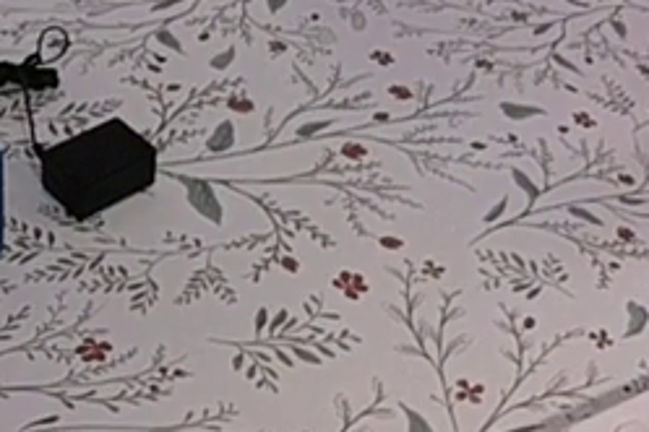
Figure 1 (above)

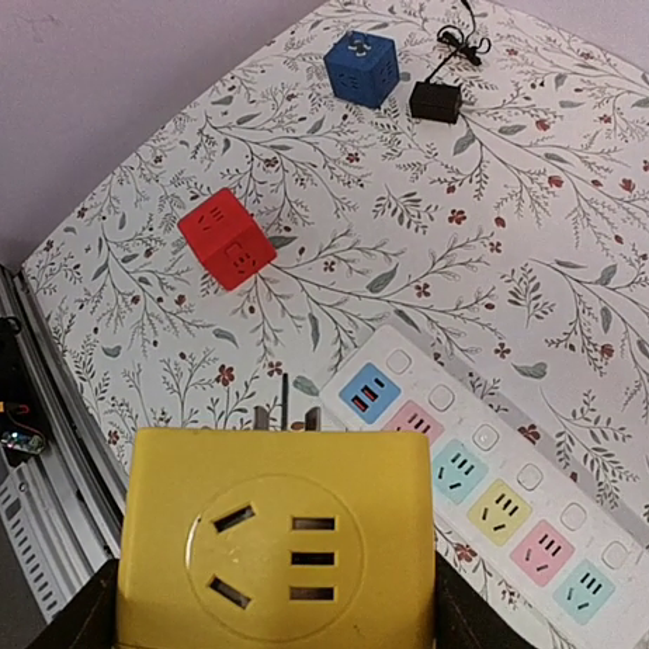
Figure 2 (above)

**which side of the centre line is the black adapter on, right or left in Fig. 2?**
right

